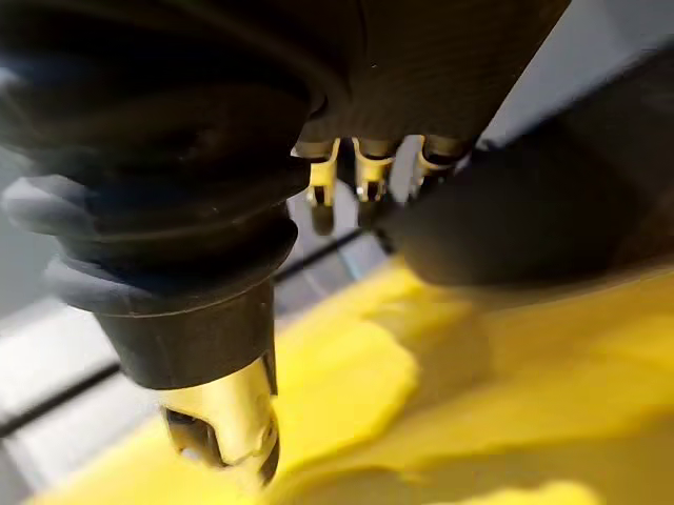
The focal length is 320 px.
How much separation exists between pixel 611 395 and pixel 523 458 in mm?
27

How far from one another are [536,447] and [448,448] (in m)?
0.025

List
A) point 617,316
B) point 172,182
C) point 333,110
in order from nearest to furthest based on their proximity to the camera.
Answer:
point 172,182 < point 333,110 < point 617,316

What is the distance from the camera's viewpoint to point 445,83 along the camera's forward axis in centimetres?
6.8

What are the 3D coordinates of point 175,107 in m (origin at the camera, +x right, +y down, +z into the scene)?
(-0.021, -0.022, 0.044)

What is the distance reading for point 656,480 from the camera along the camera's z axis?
0.067m

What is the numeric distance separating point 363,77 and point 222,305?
5.4cm

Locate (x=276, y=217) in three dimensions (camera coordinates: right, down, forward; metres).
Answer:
(-0.012, -0.011, 0.070)

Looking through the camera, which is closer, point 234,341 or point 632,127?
point 234,341

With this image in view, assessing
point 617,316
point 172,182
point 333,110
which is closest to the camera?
point 172,182

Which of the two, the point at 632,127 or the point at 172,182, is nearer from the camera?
the point at 172,182

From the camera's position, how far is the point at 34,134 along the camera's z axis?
0.043 m

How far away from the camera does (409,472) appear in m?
0.105

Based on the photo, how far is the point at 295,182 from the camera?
0.066 meters

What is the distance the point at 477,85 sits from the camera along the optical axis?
0.070 m

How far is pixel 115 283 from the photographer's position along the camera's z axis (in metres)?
0.057

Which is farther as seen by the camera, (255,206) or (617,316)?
(617,316)

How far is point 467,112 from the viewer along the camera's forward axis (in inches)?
3.16

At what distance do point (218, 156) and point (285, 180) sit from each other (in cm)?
1.5

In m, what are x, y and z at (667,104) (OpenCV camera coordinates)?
(0.109, -0.052, 0.100)

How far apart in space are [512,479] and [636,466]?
0.026 m

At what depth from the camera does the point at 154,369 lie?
7.0 cm
